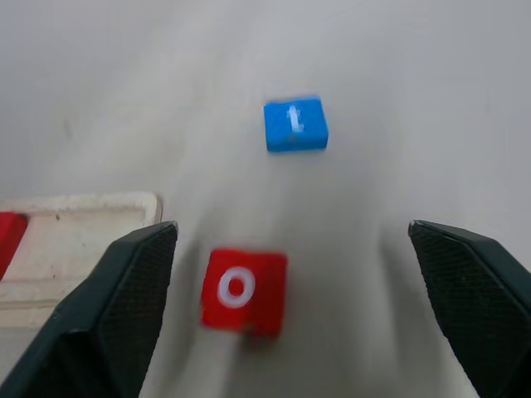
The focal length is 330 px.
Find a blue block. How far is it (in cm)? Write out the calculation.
Pixel: (295, 123)
Edge pixels: (266, 127), (325, 122)
Apparent size = sqrt((325 - 266)^2 + (127 - 122)^2) = 59 px
Real size ≈ 2.7 cm
Depth = focal length * real size / apparent size = 330 * 2.7 / 59 = 15.1 cm
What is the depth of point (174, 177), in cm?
15.5
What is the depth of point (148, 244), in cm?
7.7
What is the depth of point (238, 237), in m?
0.13
